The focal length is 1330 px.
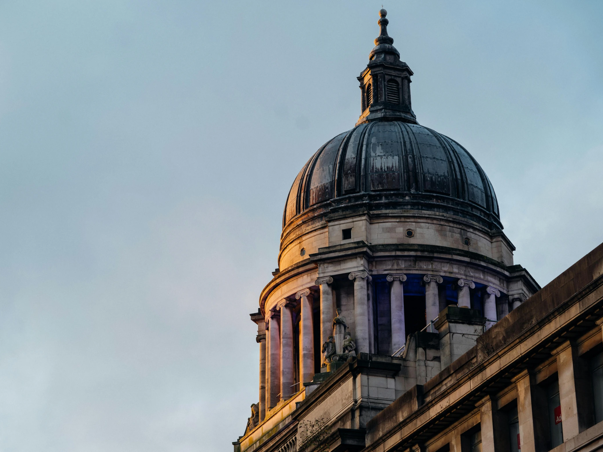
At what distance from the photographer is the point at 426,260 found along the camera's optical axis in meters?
79.6

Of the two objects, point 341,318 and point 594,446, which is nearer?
point 594,446

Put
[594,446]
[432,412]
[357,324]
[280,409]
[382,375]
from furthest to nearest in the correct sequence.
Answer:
[357,324], [280,409], [382,375], [432,412], [594,446]

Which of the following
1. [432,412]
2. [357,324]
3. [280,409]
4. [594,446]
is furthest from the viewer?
[357,324]

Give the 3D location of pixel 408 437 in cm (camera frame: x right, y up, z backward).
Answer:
(333, -661, -4159)

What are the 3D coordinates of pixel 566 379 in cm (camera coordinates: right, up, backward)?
(674, -391, -3390)

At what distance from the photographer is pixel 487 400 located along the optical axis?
3776cm

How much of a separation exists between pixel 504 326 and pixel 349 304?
41.6 metres

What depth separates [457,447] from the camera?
3925 cm

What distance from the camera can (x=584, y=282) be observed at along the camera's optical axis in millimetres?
33742

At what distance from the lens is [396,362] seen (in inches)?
1988

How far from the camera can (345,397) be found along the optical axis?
1954 inches

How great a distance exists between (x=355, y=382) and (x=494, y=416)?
12.5 meters

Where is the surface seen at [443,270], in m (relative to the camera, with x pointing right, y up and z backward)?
(8.51, -2.67, -79.75)

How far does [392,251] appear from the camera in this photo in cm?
7948

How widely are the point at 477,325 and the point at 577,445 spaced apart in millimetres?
18721

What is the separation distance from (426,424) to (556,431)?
259 inches

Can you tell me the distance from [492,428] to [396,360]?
1382cm

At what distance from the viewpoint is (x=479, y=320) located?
51303 millimetres

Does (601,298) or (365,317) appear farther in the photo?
(365,317)

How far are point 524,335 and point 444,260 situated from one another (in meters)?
44.5

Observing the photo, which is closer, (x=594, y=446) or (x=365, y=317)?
(x=594, y=446)

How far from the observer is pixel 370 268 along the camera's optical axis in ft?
262
